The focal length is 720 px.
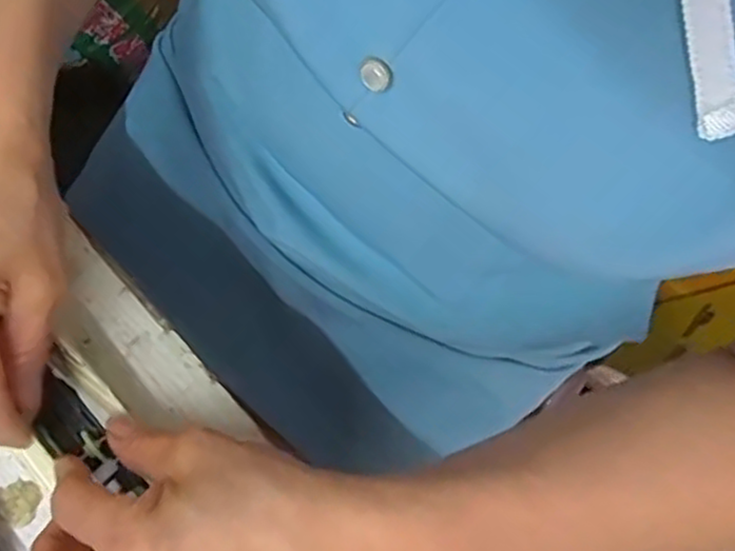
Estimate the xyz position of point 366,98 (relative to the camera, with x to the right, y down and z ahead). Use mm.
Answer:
(-1, -64, 262)

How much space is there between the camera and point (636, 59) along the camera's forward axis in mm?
213

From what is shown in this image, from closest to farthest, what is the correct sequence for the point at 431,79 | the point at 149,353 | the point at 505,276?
the point at 431,79 < the point at 149,353 < the point at 505,276

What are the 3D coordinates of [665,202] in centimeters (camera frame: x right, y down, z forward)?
(8.0, -2.2, 22.5)

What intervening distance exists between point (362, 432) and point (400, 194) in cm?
16.6

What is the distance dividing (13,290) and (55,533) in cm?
10.3

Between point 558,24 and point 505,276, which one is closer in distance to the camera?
point 558,24

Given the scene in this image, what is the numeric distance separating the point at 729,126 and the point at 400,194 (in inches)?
7.19

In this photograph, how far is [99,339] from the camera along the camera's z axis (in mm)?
324

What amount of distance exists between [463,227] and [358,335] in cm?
13.3

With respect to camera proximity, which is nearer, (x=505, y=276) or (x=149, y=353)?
(x=149, y=353)

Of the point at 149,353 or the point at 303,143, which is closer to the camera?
the point at 149,353

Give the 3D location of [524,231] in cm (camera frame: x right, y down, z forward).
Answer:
(5.0, -1.6, 26.1)

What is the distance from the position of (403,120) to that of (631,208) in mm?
76

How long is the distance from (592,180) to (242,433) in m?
0.19

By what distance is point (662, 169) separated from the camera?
0.22 m

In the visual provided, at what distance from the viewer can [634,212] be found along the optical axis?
233 millimetres

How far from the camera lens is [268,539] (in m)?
0.24

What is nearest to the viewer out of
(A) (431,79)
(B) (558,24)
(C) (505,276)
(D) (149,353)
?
(B) (558,24)

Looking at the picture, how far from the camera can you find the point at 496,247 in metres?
0.36

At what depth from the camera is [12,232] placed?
24.1 centimetres

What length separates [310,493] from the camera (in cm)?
24.8

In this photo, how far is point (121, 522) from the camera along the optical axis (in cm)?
23.7
